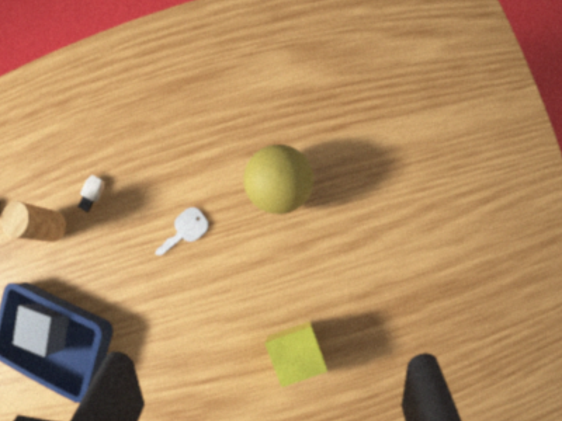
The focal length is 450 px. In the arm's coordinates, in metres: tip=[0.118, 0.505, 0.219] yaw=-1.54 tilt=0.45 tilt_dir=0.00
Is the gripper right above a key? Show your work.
Key: at (186, 229)
Where the gripper would land: (288, 305)
Gap right in the image ~ -0.088 m
Gap up in the image ~ 0.065 m
Image right, in the arm's axes = (cos(yaw), sin(yaw)) = (cos(-1.54), sin(-1.54)) = (0.031, -1.000)
Image up, in the arm's axes = (-sin(yaw), cos(yaw)) = (1.000, 0.031)
Move = gap right * image right + gap up * image up = -0.088 * (0.031, -1.000) + 0.065 * (1.000, 0.031) = (0.062, 0.090) m
Target = tip + move = (0.118, 0.505) + (0.062, 0.090) = (0.180, 0.595) m
Distance to move = sqrt(0.062**2 + 0.090**2) = 0.109 m
Lined up (within 0.02 m)? 0.109 >= 0.02, so no
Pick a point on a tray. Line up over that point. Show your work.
Tray: at (62, 364)
Where the gripper would land: (288, 305)
Gap right in the image ~ -0.215 m
Gap up in the image ~ -0.061 m
Image right, in the arm's axes = (cos(yaw), sin(yaw)) = (cos(-1.54), sin(-1.54)) = (0.031, -1.000)
Image up, in the arm's axes = (-sin(yaw), cos(yaw)) = (1.000, 0.031)
Move = gap right * image right + gap up * image up = -0.215 * (0.031, -1.000) + (-0.061) * (1.000, 0.031) = (-0.068, 0.213) m
Target = tip + move = (0.118, 0.505) + (-0.068, 0.213) = (0.050, 0.718) m
Distance to move = sqrt((-0.068)**2 + 0.213**2) = 0.224 m
Lined up before moving (within 0.02 m)? 0.224 >= 0.02, so no
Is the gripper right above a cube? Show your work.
Cube: at (295, 354)
Where the gripper would land: (288, 305)
Gap right in the image ~ 0.006 m
Gap up in the image ~ -0.035 m
Image right, in the arm's axes = (cos(yaw), sin(yaw)) = (cos(-1.54), sin(-1.54)) = (0.031, -1.000)
Image up, in the arm's axes = (-sin(yaw), cos(yaw)) = (1.000, 0.031)
Move = gap right * image right + gap up * image up = 0.006 * (0.031, -1.000) + (-0.035) * (1.000, 0.031) = (-0.035, -0.007) m
Target = tip + move = (0.118, 0.505) + (-0.035, -0.007) = (0.083, 0.498) m
Distance to move = sqrt((-0.035)**2 + (-0.007)**2) = 0.036 m
Lined up (within 0.02 m)? 0.036 >= 0.02, so no
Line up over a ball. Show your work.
Ball: at (278, 178)
Where the gripper would land: (288, 305)
Gap right in the image ~ -0.006 m
Gap up in the image ~ 0.098 m
Image right, in the arm's axes = (cos(yaw), sin(yaw)) = (cos(-1.54), sin(-1.54)) = (0.031, -1.000)
Image up, in the arm's axes = (-sin(yaw), cos(yaw)) = (1.000, 0.031)
Move = gap right * image right + gap up * image up = -0.006 * (0.031, -1.000) + 0.098 * (1.000, 0.031) = (0.098, 0.009) m
Target = tip + move = (0.118, 0.505) + (0.098, 0.009) = (0.216, 0.514) m
Distance to move = sqrt(0.098**2 + 0.009**2) = 0.098 m
Lined up before moving (within 0.02 m)? 0.098 >= 0.02, so no
